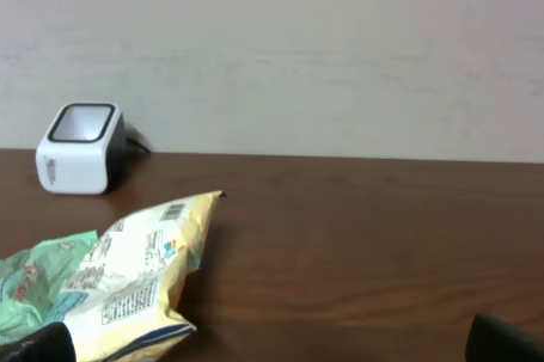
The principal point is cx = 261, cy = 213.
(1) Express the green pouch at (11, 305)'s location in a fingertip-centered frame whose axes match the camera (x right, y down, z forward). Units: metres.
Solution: [-0.180, 0.031, 0.182]
